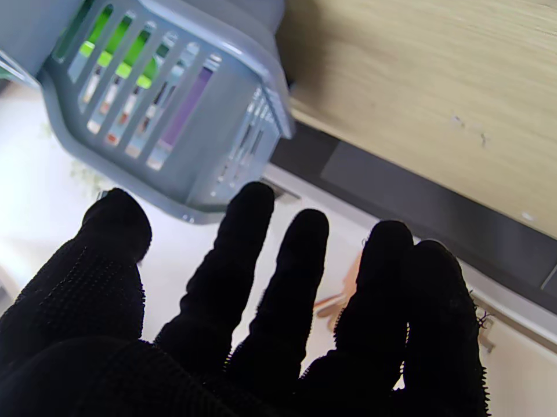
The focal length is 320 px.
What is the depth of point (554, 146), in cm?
24.3
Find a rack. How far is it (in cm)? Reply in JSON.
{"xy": [208, 116], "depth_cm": 24.4}
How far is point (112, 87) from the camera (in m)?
0.25
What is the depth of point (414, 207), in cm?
53.5
